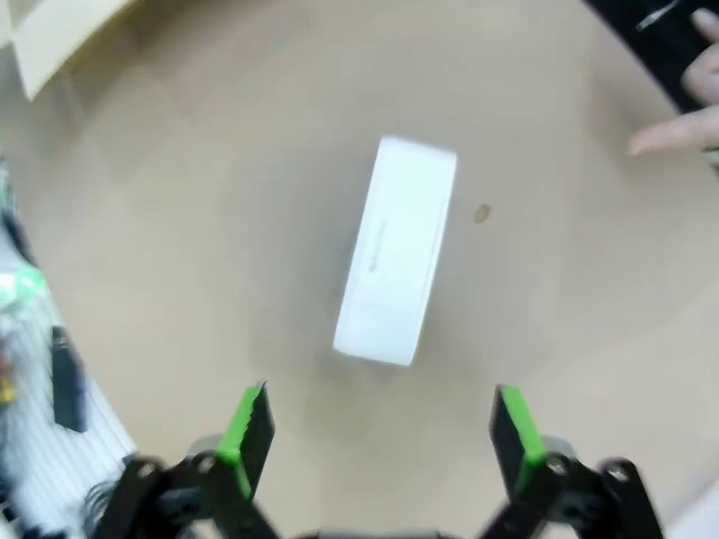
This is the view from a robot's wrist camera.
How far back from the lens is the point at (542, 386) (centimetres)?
about 28.5 cm

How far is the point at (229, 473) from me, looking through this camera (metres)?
about 0.095 m

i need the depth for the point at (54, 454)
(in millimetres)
about 469 mm

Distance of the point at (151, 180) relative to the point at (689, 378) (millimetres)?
about 510 mm

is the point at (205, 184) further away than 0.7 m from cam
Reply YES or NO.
NO

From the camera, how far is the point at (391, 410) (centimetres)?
about 29.3 cm

